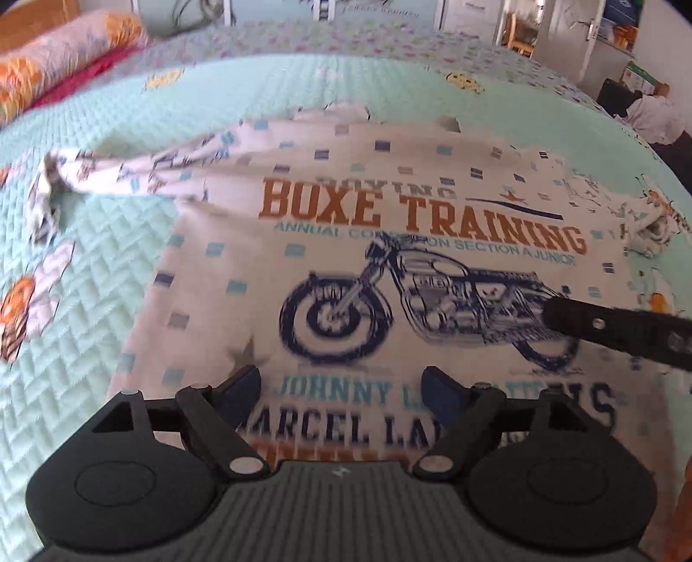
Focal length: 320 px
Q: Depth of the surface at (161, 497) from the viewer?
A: Approximately 1.8 inches
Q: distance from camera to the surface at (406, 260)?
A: Approximately 6.9 inches
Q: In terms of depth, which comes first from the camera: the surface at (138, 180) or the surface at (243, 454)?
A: The surface at (243, 454)
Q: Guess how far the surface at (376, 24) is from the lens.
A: Approximately 32.6 inches
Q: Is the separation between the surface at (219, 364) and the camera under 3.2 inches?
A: No
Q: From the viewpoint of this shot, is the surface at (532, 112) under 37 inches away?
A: Yes
